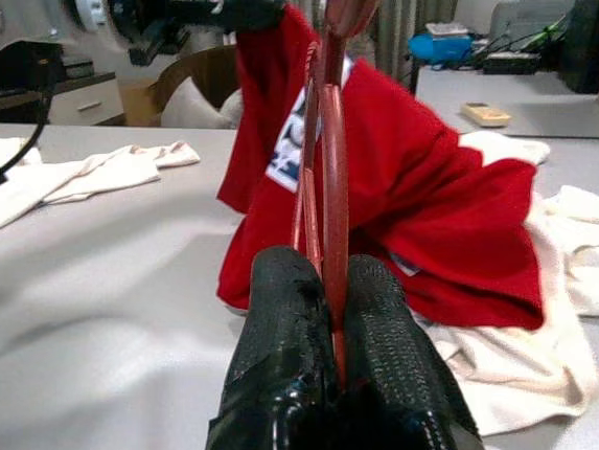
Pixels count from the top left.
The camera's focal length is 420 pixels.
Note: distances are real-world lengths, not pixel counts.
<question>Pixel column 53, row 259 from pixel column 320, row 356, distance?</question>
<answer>~44.3 cm</answer>
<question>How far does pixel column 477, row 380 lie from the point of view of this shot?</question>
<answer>Looks like 24.8 cm.</answer>
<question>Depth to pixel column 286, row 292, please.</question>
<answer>Around 7.3 cm.</answer>
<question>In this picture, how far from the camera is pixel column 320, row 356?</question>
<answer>The depth is 6.2 cm.</answer>
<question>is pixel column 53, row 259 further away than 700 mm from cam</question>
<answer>No</answer>
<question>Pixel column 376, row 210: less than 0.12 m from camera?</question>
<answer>No</answer>
